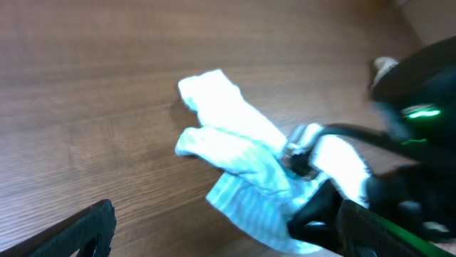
The gap between the jaw tips and the striped cloth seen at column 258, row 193 is about 0.176 m.
